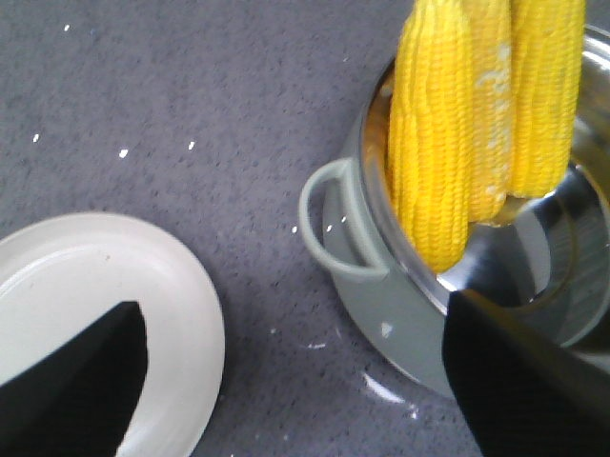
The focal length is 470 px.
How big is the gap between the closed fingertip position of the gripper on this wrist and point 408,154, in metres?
0.176

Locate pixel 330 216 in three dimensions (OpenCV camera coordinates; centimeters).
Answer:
(2.2, 0.5, 29.7)

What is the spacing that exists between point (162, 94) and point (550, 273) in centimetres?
35.3

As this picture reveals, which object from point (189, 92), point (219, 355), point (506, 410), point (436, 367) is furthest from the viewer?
point (189, 92)

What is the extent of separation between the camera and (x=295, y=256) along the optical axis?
37.6 centimetres

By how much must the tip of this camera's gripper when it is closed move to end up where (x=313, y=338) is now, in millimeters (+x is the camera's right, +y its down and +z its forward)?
(13, 66, 230)

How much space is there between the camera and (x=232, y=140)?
1.372ft

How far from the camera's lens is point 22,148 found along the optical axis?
0.396 metres

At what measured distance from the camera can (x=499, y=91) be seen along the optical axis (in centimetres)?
28.7

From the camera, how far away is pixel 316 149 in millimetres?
422

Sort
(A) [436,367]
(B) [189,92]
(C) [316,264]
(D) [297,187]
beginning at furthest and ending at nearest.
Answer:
(B) [189,92], (D) [297,187], (C) [316,264], (A) [436,367]

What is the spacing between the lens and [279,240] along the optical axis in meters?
0.381

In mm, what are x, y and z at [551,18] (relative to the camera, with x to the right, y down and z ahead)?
(150, -111, 278)

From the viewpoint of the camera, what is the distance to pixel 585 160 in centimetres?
36.2

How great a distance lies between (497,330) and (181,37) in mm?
442

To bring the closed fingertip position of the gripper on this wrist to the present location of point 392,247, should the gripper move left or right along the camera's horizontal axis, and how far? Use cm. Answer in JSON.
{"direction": "right", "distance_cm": 5.0}

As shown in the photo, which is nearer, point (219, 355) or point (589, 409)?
point (589, 409)

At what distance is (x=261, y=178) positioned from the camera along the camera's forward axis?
1.325 ft

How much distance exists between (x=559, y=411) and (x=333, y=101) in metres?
0.395

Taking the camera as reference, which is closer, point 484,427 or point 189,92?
point 484,427

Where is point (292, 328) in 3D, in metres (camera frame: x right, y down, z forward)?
(-0.002, 0.090, 0.351)

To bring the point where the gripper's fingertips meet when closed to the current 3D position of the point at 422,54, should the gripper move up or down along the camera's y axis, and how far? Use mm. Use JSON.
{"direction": "up", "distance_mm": 111}

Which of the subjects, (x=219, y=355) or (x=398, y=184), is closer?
(x=398, y=184)

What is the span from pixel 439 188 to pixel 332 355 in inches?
5.90

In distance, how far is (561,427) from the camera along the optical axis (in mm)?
74

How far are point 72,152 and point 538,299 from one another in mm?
380

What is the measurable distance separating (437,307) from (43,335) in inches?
10.35
